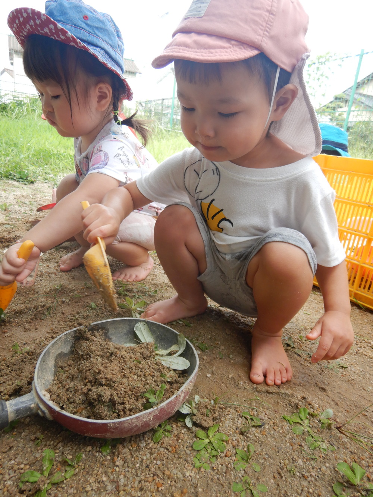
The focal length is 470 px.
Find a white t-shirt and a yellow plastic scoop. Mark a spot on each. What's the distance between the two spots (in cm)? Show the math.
White t-shirt: at (251, 200), depth: about 75.9 cm
Yellow plastic scoop: at (100, 270), depth: about 63.3 cm
Gap across the image: about 24.5 cm
Depth gap = 75.9 - 63.3 = 12.6 cm
Total distance = sqrt(gap across the image^2 + depth gap^2) = sqrt(24.5^2 + 12.6^2) = 27.6 cm
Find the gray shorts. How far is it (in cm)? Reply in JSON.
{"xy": [236, 266], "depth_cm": 79.3}
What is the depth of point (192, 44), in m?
0.617
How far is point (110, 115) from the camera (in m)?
1.020
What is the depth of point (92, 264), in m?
0.632
